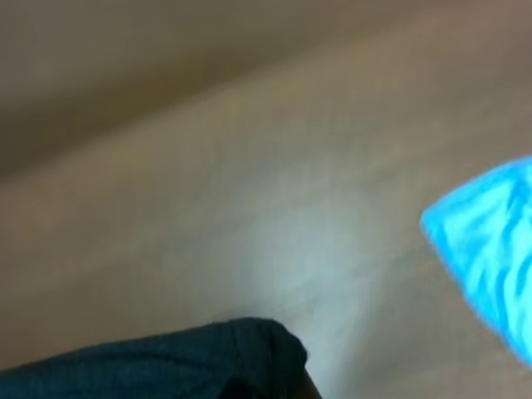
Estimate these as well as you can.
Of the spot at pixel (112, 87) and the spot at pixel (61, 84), the spot at pixel (112, 87) is lower.
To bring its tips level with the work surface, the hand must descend 334 millimetres.
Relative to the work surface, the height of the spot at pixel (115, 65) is 100 millimetres.
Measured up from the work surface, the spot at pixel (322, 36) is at 15 millimetres.
